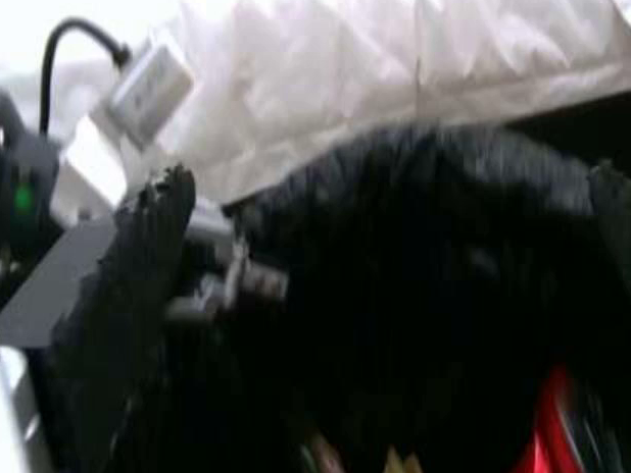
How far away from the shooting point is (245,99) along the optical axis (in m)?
0.606

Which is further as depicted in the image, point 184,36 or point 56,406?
point 184,36

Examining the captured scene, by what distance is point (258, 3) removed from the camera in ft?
1.897

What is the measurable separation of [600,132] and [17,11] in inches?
35.98

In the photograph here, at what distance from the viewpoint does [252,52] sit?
0.590 m

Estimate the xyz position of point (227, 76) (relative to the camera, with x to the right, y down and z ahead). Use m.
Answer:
(-0.103, -0.143, 0.591)

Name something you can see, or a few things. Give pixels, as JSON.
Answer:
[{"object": "bin", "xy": [435, 253]}]

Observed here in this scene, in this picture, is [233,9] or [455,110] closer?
[233,9]

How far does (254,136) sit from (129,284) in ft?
1.785

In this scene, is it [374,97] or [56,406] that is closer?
[56,406]

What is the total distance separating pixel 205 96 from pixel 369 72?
0.679ft

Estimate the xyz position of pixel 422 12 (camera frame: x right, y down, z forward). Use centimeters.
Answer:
(14.3, -22.4, 63.9)

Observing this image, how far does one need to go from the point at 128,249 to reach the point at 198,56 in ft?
1.707

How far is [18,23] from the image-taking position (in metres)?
0.576

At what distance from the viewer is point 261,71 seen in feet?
1.969

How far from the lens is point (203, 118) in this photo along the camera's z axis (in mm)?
596

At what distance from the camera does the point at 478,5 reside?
2.174ft

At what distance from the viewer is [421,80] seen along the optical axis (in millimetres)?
662
